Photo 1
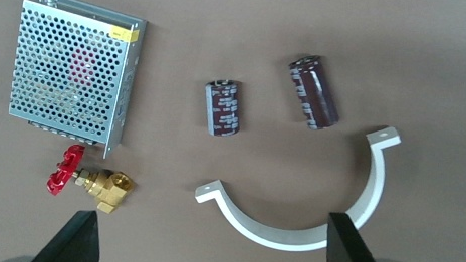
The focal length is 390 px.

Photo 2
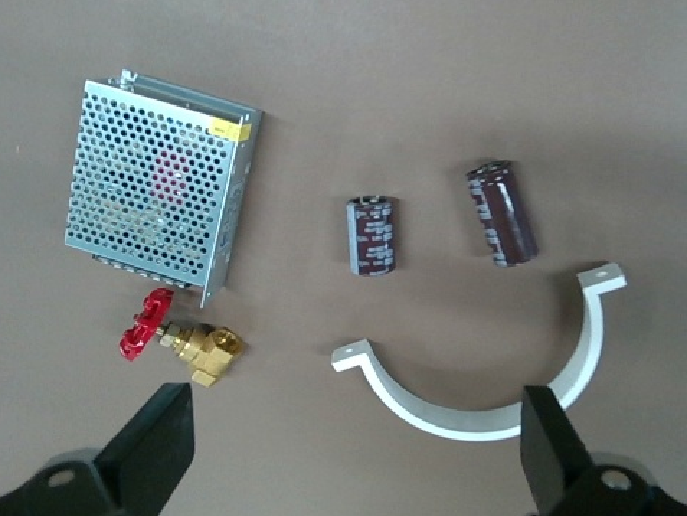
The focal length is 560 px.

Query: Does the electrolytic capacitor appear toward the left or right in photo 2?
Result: right
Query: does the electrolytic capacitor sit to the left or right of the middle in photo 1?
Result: right
